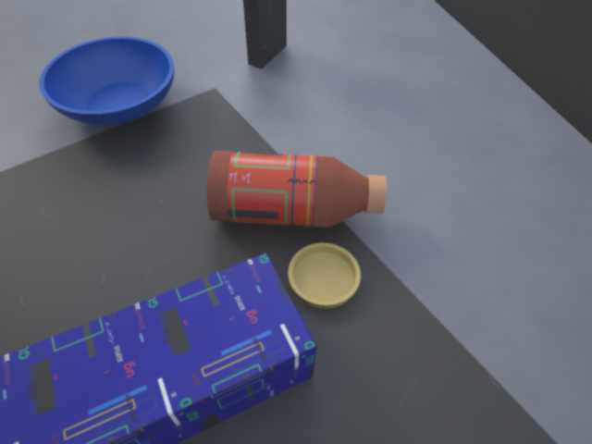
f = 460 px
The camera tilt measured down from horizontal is 52°.
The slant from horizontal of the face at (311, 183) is 30°.
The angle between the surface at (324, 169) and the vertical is 85°.
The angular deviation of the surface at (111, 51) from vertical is 27°.
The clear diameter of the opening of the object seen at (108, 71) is 11.5 centimeters.
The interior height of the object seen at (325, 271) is 0.7 centimeters.
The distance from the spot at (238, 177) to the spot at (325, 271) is 9.6 centimeters.
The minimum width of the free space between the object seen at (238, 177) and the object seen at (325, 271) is 1.3 centimeters.
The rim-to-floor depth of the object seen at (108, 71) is 3.4 centimeters.
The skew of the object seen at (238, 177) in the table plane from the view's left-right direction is 4°.
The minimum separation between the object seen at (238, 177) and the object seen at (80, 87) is 9.7 centimeters.
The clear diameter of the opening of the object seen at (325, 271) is 4.7 centimeters.
